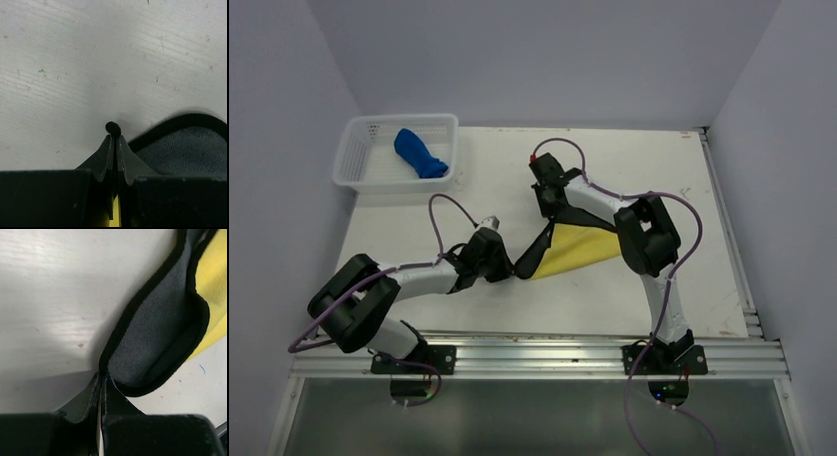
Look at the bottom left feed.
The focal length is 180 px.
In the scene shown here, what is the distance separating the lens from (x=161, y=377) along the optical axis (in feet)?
0.587

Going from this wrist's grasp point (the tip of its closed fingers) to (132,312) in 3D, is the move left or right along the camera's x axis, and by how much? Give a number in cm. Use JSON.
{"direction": "right", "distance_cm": 2.4}

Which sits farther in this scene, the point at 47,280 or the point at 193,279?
the point at 193,279

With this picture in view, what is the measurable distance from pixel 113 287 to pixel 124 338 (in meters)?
0.042

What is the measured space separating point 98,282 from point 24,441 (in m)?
0.116

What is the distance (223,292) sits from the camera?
193 millimetres

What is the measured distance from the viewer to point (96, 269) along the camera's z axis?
127 millimetres

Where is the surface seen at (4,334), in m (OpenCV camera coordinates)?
(-0.064, -0.005, 0.108)

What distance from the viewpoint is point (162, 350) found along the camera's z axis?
0.590ft

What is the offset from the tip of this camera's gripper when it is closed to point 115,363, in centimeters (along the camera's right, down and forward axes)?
(0.9, -0.8, 0.7)

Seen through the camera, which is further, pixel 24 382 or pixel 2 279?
pixel 24 382

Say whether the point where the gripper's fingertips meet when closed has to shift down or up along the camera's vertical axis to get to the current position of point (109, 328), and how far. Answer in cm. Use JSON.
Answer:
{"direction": "up", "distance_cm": 3.6}

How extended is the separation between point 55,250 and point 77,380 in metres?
0.091

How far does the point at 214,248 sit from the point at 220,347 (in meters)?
0.134

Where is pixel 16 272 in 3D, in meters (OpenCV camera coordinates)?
(-0.054, -0.039, 0.103)

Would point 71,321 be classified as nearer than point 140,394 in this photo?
Yes

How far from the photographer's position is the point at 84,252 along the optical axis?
4.70 inches

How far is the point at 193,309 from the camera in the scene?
18.4cm

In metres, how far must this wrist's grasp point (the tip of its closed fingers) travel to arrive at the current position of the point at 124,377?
0.024

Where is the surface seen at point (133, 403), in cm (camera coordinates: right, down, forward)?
(2.0, 6.2, 18.6)

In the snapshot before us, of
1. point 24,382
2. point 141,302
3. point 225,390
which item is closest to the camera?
point 24,382

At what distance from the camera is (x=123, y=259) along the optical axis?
13.6cm

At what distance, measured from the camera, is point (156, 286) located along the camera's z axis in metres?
0.156

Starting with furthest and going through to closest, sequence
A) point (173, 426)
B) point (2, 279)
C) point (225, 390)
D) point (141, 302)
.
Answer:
point (225, 390)
point (141, 302)
point (2, 279)
point (173, 426)

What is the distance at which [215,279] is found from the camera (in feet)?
0.613

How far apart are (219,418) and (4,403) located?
343mm

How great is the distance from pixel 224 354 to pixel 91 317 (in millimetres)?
225
